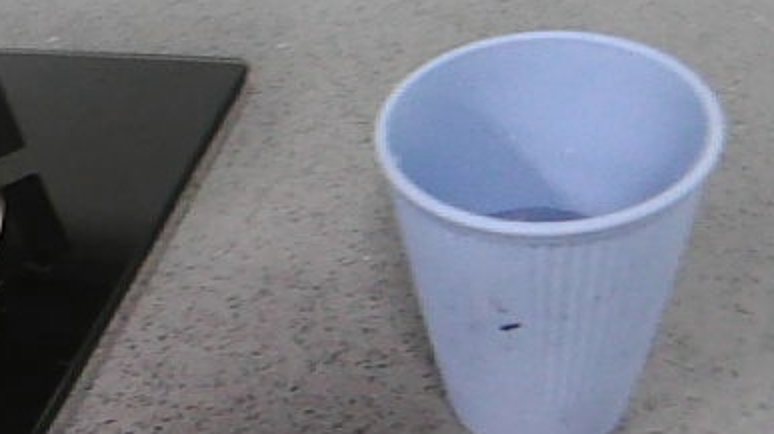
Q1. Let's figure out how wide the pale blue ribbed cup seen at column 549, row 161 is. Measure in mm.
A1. 77 millimeters

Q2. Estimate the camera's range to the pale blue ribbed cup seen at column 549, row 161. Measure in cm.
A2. 29.2 centimeters

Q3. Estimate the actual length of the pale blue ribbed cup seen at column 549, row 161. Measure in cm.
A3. 11.7 centimeters

